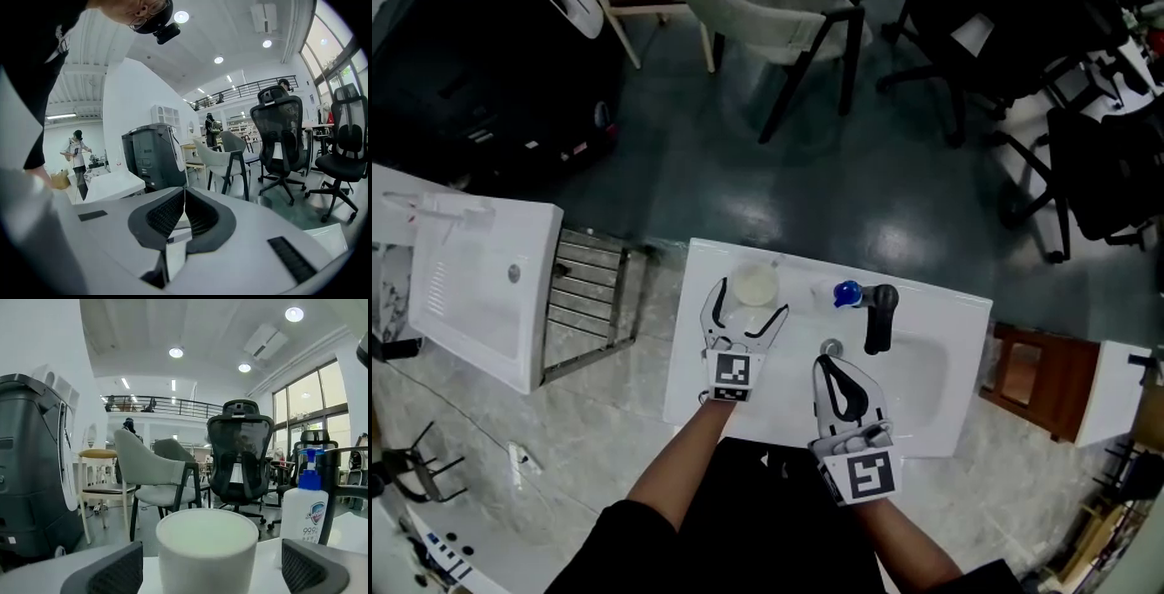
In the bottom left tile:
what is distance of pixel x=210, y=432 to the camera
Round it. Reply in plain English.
The camera sees pixel x=210, y=432 at a depth of 107 cm.
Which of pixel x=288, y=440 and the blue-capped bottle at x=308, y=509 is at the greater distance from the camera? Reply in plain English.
Of pixel x=288, y=440 and the blue-capped bottle at x=308, y=509, the one sitting further away is pixel x=288, y=440.
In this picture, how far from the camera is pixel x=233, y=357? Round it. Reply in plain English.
Measured from the camera, pixel x=233, y=357 is 501 cm away.
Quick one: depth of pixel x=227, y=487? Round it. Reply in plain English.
Pixel x=227, y=487 is at a depth of 95 cm.
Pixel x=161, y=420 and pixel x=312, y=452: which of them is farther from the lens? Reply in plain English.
Between pixel x=161, y=420 and pixel x=312, y=452, the one lying at greater depth is pixel x=161, y=420.
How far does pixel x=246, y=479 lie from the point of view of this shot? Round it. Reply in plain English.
Seen from the camera, pixel x=246, y=479 lies at a depth of 91 cm.
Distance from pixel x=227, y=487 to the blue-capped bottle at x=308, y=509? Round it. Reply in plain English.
The estimated distance from pixel x=227, y=487 to the blue-capped bottle at x=308, y=509 is 91 cm.
